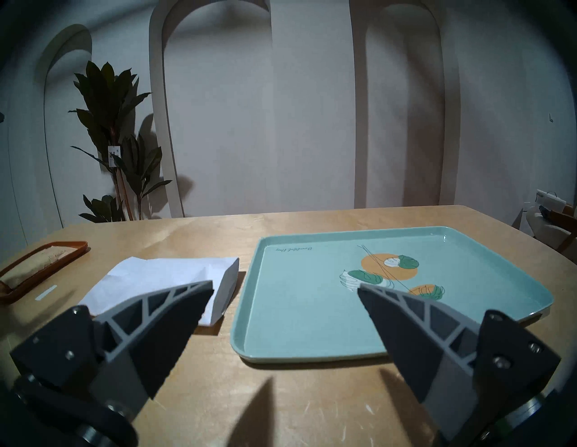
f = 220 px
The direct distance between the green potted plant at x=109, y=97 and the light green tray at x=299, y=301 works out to 58.9 inches.
